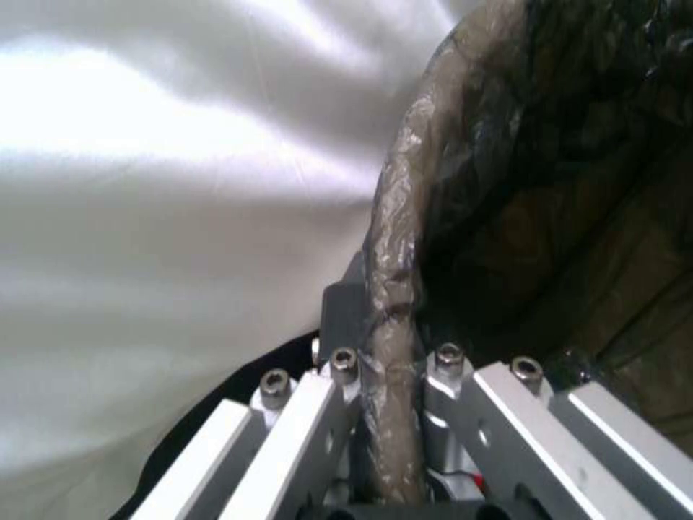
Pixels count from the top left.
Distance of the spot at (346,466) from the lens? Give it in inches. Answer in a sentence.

In camera coordinates, the spot at (346,466) has a depth of 3.9 inches.

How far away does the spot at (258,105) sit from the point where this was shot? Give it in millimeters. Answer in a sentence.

In camera coordinates, the spot at (258,105) has a depth of 157 millimeters.

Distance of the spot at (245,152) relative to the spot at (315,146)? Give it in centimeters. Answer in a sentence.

The segment joining the spot at (315,146) and the spot at (245,152) has a length of 3.5 centimeters.

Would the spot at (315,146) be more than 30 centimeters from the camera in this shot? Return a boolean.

False

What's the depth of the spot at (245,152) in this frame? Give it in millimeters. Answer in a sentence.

Measured from the camera, the spot at (245,152) is 154 millimeters away.

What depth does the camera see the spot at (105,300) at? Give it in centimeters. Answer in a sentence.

In camera coordinates, the spot at (105,300) has a depth of 13.9 centimeters.

